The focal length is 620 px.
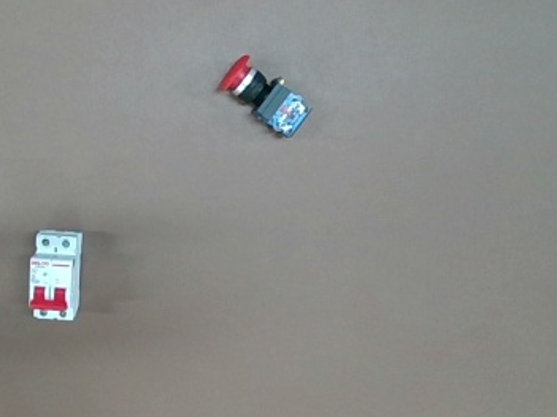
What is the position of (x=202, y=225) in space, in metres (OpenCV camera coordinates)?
(-0.073, 0.017, 0.578)

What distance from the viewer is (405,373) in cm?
63.3

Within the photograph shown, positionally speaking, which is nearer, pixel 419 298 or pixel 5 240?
pixel 5 240

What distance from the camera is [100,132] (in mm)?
550

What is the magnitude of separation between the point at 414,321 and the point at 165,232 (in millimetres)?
262

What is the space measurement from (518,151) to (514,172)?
20mm

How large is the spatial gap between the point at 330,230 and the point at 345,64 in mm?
155

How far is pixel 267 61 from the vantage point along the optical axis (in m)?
0.571

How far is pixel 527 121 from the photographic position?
623 mm

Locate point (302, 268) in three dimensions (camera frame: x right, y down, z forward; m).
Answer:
(0.021, 0.059, 0.600)

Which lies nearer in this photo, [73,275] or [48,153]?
[73,275]

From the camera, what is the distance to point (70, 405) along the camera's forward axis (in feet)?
1.885

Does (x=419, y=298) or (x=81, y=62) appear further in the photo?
(x=419, y=298)

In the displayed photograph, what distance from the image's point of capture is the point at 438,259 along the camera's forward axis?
624 mm

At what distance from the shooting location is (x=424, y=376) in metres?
0.637

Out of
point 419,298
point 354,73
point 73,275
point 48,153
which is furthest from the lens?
point 419,298

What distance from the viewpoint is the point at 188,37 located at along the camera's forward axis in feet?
1.821

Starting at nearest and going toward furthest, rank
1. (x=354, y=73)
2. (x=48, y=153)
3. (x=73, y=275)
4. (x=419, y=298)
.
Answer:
(x=73, y=275), (x=48, y=153), (x=354, y=73), (x=419, y=298)

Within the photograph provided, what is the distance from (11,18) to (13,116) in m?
0.086

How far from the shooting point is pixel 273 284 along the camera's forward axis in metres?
0.597

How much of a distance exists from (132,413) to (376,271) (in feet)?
0.913

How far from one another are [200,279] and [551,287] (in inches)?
13.80

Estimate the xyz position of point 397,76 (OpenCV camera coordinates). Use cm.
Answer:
(10.7, -12.1, 59.5)
